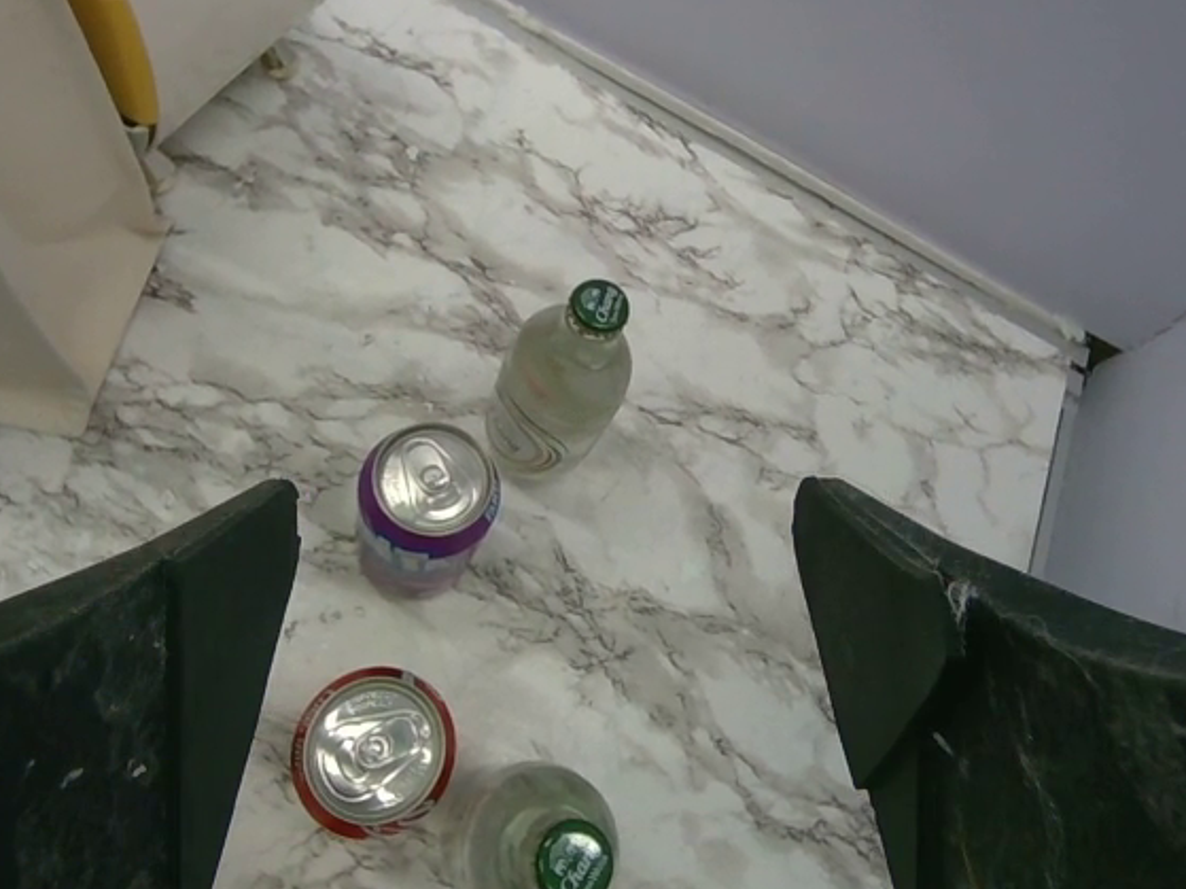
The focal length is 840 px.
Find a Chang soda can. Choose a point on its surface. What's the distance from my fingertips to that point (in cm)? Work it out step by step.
Where the fingertips would meet: at (547, 492), depth ≈ 14.9 cm
Chang soda can: at (372, 758), depth ≈ 32.3 cm
Forward = object depth - fingertip depth = 32.3 - 14.9 = 17.4 cm
Right of the fingertips ≈ -7.6 cm
Down from the fingertips ≈ 12.5 cm
Distance = √(forward² + right² + down²) = √(17.4² + (-7.6)² + 12.5²) = 22.7 cm
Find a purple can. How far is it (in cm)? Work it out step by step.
Location: (427, 480)
Edges: (361, 510), (497, 510)
Apparent size = 497 - 361 = 136 px
Physical size ≈ 6.0 cm
Depth = focal length · physical size / apparent size = 840 · 6.0 / 136 = 37.1 cm
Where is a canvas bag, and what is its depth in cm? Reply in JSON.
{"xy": [32, 228], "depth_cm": 38.2}
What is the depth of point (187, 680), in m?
0.105
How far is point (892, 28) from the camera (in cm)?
56.6
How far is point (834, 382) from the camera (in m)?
0.592
